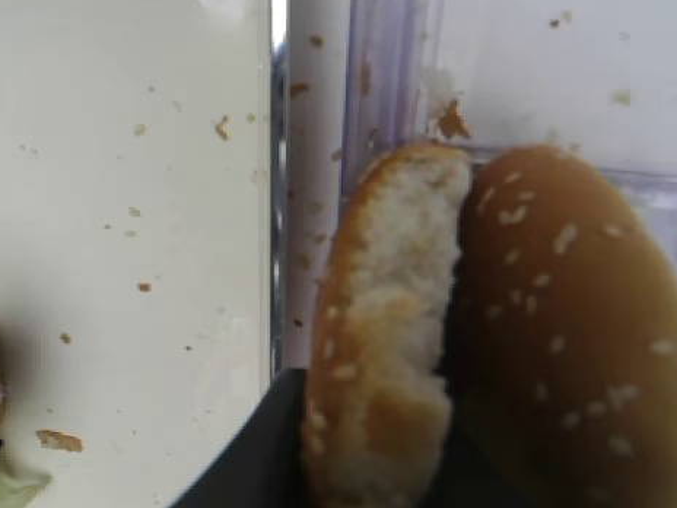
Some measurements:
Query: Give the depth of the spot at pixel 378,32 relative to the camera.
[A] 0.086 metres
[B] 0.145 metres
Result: B
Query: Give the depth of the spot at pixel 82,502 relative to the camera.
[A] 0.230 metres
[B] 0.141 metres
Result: A
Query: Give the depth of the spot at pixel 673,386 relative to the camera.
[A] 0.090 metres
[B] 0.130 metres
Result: A
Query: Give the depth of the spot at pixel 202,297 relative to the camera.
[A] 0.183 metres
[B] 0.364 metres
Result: A
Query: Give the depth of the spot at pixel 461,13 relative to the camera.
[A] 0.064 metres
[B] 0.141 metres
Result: B
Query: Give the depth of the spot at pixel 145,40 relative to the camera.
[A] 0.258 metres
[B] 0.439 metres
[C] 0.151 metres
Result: C
